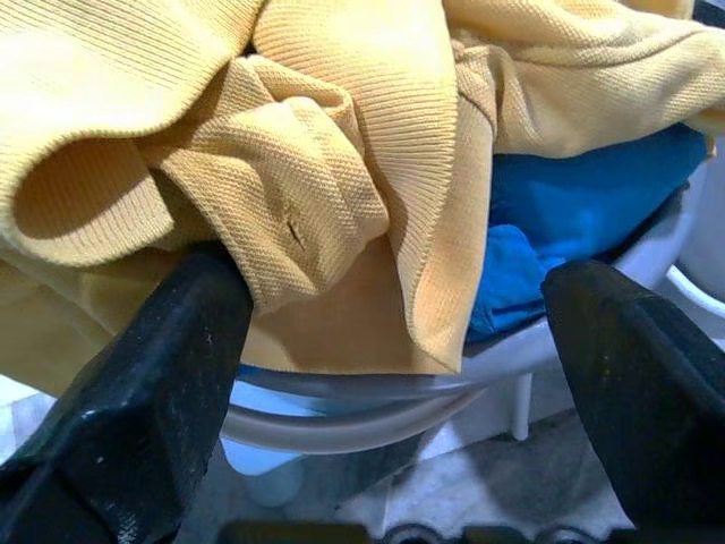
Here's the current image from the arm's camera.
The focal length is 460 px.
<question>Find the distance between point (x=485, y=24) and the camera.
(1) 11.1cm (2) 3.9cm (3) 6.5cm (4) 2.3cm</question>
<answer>1</answer>
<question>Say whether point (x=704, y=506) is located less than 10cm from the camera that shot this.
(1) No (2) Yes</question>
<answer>2</answer>
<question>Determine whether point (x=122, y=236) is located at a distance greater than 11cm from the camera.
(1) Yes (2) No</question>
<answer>2</answer>
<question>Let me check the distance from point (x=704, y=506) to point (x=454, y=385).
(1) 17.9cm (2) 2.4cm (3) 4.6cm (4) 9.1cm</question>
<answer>4</answer>
